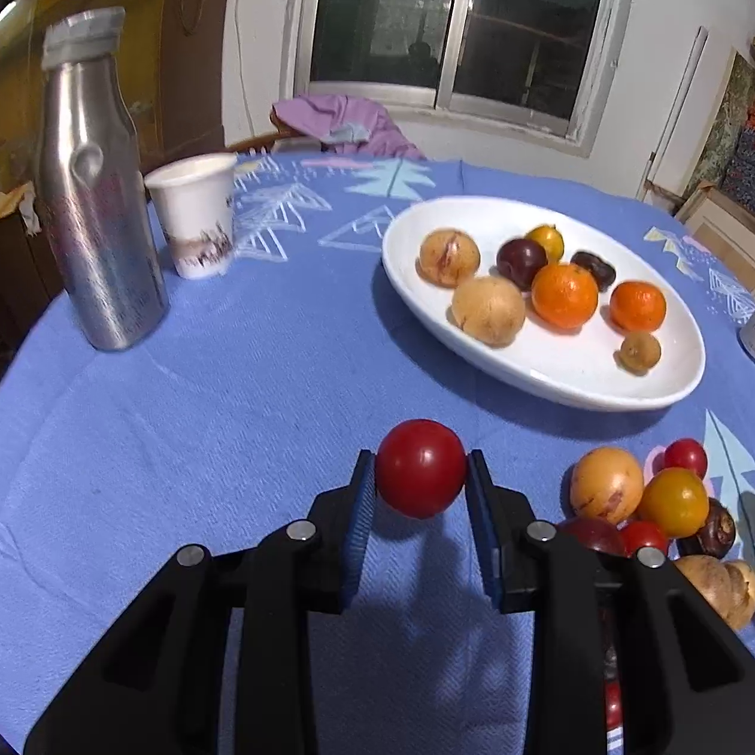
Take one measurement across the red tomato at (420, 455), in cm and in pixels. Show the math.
Real size ~ 3.3 cm
Edges: (420, 419), (420, 518)
Apparent size = 518 - 419 = 99 px
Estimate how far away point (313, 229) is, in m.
0.311
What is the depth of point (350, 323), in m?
0.231
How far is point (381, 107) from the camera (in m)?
0.842
